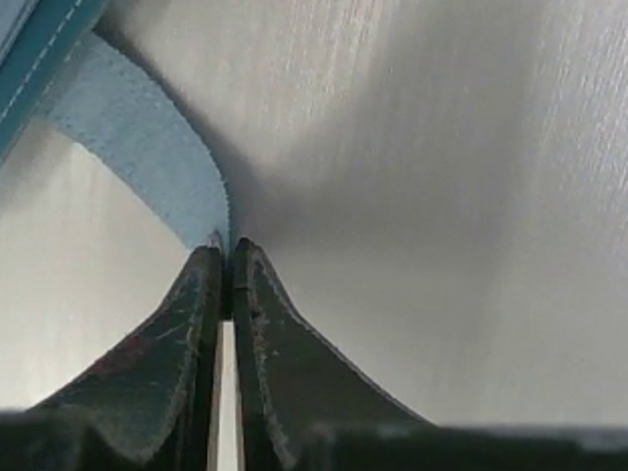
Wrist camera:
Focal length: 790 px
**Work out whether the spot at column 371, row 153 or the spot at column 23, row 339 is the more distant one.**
The spot at column 23, row 339.

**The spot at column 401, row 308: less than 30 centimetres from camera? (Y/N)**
Y.

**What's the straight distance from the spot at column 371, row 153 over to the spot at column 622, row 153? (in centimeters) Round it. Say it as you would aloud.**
Four centimetres.

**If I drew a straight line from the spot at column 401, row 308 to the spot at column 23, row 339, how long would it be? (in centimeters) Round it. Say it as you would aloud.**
Nine centimetres.

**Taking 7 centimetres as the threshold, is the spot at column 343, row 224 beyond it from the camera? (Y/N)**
Y.

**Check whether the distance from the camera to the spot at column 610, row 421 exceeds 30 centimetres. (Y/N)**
N.

